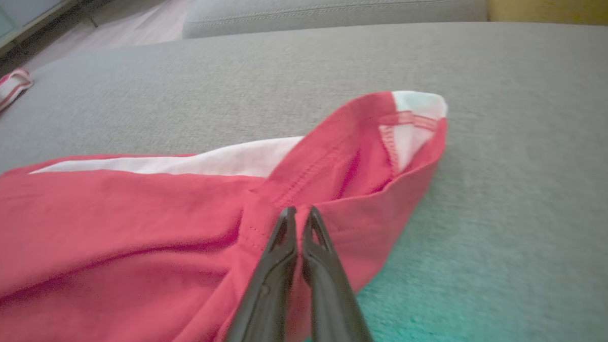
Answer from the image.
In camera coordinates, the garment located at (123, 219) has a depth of 12 cm.
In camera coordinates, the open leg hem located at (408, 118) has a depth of 14 cm.
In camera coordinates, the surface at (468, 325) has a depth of 9 cm.
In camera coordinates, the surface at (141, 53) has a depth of 32 cm.
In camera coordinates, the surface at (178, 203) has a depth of 13 cm.
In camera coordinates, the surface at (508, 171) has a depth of 13 cm.
